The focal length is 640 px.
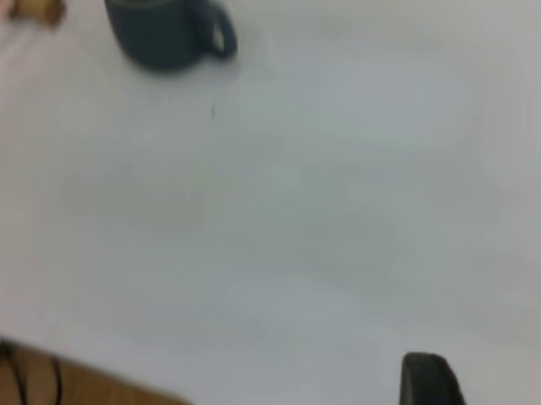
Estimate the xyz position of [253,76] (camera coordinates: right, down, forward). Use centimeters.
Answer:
(-1.7, -12.1, 62.0)

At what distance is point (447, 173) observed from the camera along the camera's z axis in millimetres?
555

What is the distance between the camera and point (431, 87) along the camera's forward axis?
0.603m

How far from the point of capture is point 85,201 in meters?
0.560

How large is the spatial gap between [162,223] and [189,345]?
0.367ft

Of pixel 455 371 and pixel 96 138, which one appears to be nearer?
pixel 455 371

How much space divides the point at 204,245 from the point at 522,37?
368 millimetres

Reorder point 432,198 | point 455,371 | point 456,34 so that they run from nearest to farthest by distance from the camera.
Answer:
1. point 455,371
2. point 432,198
3. point 456,34

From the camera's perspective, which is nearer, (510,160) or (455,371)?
(455,371)

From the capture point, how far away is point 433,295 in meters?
0.499

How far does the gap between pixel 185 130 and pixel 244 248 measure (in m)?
0.135

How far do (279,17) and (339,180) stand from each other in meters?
0.203

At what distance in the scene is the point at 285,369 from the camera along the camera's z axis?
18.70 inches

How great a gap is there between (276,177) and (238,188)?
0.113 ft

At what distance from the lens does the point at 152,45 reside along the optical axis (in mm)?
591

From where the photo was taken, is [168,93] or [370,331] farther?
[168,93]

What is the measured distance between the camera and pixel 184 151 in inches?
22.89

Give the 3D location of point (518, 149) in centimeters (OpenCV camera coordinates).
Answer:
(21.6, -4.6, 56.4)

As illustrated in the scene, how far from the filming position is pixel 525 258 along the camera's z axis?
20.14 inches

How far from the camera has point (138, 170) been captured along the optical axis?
0.573 m

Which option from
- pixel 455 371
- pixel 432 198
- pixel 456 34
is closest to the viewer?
pixel 455 371

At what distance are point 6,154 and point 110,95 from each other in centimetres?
10.8

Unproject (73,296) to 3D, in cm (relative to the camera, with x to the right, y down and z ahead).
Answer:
(-15.7, 7.6, 51.5)
